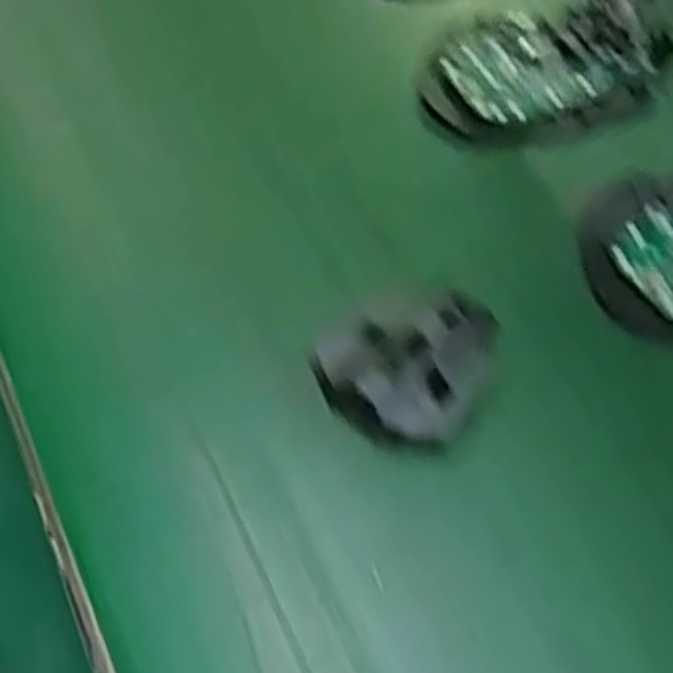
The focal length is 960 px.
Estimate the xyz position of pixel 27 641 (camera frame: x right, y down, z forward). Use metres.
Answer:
(-0.095, 0.093, 0.294)

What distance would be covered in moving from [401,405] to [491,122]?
148 mm

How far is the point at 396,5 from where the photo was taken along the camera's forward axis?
0.45 meters

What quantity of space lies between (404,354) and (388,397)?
0.02m

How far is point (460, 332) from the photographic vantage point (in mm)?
339

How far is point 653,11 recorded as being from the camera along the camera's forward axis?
1.395 ft

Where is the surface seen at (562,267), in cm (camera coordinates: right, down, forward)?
(9.4, -3.0, 40.5)

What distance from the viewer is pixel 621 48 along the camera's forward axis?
0.42 m

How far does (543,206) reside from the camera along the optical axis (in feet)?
1.31

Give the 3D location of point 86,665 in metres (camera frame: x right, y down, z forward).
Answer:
(-0.076, 0.099, 0.291)

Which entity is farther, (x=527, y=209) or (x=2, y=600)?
(x=527, y=209)

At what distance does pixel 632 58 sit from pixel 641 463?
17.4cm

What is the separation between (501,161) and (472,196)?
0.02 metres

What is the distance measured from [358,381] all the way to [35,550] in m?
0.12

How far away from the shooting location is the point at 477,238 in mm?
413

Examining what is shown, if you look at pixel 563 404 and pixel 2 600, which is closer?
pixel 2 600

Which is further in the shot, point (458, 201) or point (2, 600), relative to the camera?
point (458, 201)

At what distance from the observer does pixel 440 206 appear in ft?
1.38

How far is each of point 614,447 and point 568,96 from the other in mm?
150

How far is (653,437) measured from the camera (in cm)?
40.0

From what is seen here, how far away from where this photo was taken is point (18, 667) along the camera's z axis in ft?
0.95
